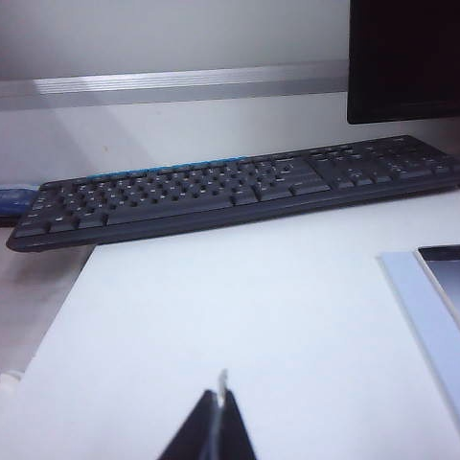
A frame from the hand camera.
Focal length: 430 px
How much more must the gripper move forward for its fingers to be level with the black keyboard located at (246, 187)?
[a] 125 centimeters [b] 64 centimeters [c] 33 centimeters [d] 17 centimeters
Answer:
c
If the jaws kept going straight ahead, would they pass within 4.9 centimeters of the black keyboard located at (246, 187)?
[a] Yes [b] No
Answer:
b
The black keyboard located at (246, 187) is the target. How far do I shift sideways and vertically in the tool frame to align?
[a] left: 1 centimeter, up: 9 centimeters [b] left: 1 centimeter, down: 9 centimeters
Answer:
b
